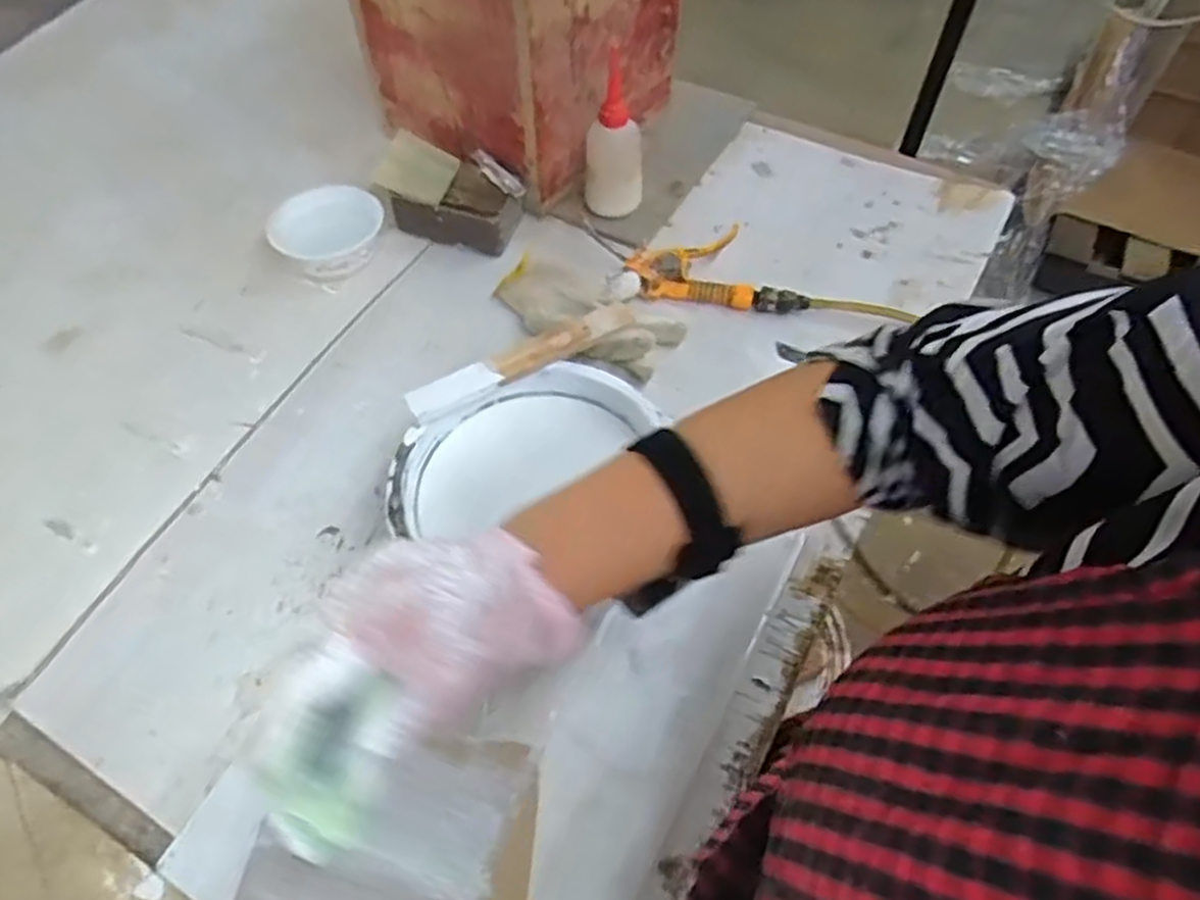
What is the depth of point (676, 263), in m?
0.800
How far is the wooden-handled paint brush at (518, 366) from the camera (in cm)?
65.7
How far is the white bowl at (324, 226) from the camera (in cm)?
83.3
